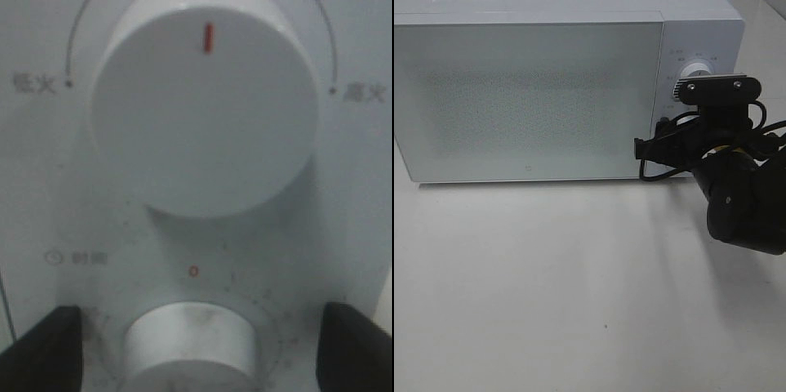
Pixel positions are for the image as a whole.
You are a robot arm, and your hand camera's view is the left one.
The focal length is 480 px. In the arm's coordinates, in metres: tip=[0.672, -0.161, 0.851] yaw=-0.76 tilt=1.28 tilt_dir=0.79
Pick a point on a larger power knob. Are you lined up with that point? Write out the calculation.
Larger power knob: at (205, 107)
Where the gripper would land if lowered straight down: (200, 338)
Offset right in the image: about -0.004 m
Offset up in the image: about -0.005 m, ignoring height (the point only appears above the landing spot because of the viewpoint)
Image right, in the arm's axes = (cos(yaw), sin(yaw)) = (cos(-0.76), sin(-0.76)) = (0.725, -0.689)
Image up, in the arm's axes = (-sin(yaw), cos(yaw)) = (0.689, 0.725)
Move = offset right * image right + offset up * image up = -0.004 * (0.725, -0.689) + (-0.005) * (0.689, 0.725) = (-0.006, -0.001) m
New position = tip + move = (0.672, -0.161) + (-0.006, -0.001) = (0.666, -0.162) m
Length of the move = sqrt((-0.006)^2 + (-0.001)^2) = 0.006 m
Lined up (within 0.02 m)? 0.006 < 0.02, so yes
